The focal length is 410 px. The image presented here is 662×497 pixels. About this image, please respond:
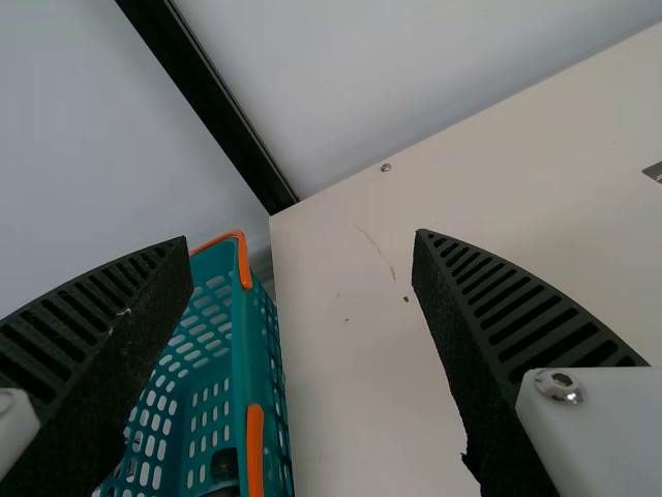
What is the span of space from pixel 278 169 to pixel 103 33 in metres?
0.245

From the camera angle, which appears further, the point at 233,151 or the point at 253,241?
the point at 253,241

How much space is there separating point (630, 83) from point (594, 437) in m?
0.508

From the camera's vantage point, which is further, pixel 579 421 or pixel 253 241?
pixel 253 241

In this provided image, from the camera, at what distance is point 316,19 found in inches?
17.88

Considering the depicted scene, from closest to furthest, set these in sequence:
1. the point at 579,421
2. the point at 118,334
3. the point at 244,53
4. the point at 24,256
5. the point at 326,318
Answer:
the point at 579,421, the point at 118,334, the point at 326,318, the point at 244,53, the point at 24,256

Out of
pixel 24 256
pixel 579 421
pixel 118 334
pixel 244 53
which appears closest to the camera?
pixel 579 421

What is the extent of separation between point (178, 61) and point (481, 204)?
0.344 metres

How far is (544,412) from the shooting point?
6.4 centimetres

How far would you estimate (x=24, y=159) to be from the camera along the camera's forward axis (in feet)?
1.622

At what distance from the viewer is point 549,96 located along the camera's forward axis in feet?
1.546

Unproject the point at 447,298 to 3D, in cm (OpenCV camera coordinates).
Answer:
(3.0, 1.5, 10.4)

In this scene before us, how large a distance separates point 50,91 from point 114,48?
0.093 m

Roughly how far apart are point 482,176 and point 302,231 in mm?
216

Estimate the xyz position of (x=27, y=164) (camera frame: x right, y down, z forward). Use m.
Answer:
(-0.380, -0.097, 0.499)

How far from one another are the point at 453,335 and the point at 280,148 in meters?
0.477

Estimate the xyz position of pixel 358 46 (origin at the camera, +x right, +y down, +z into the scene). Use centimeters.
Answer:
(3.2, -23.4, 48.1)

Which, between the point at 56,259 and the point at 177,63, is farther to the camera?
the point at 56,259

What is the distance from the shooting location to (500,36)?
1.648 ft

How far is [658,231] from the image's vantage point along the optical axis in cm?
31.4

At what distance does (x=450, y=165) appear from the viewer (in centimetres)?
46.5

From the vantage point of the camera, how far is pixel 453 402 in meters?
0.294

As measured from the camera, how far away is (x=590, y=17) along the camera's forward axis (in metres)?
0.506
